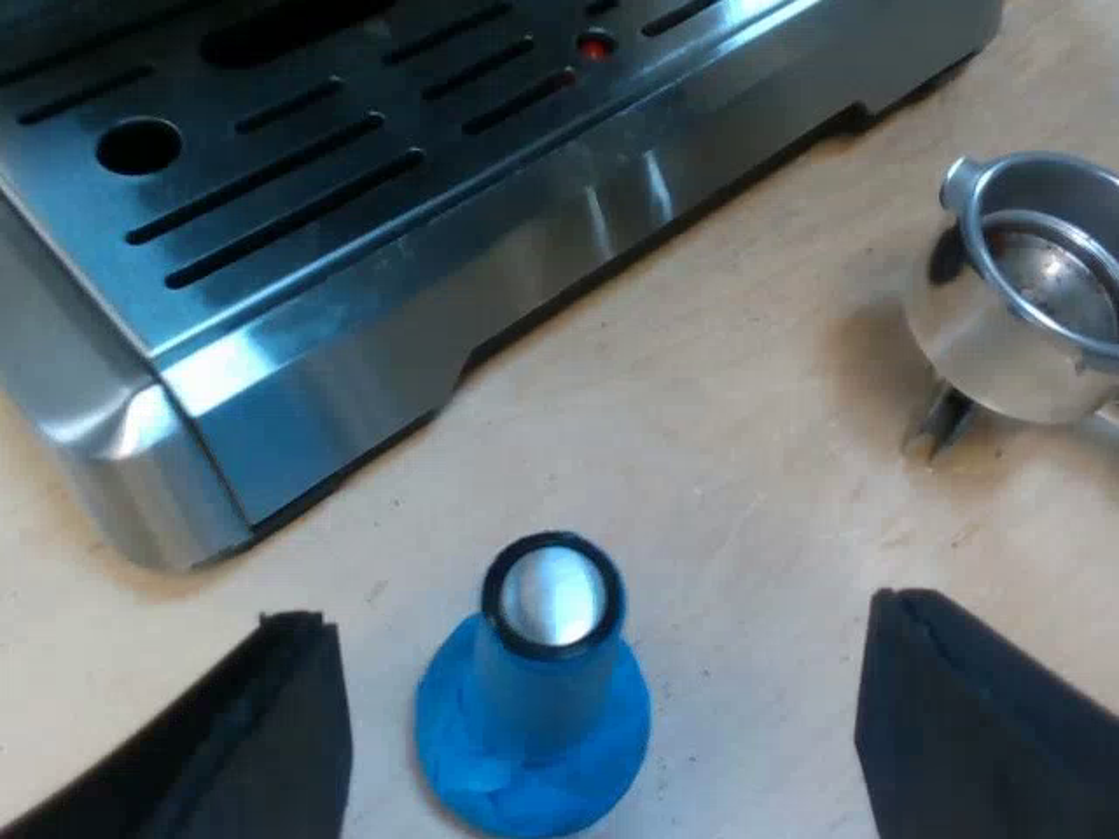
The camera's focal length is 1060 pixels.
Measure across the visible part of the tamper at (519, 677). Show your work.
Physical span ≈ 4.9 cm
Edge pixels: (450, 634), (644, 756)
Apparent span = √((644 − 450)² + (756 − 634)²) = 229 px
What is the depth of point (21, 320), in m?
0.219
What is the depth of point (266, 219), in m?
0.236
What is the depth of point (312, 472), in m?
0.242
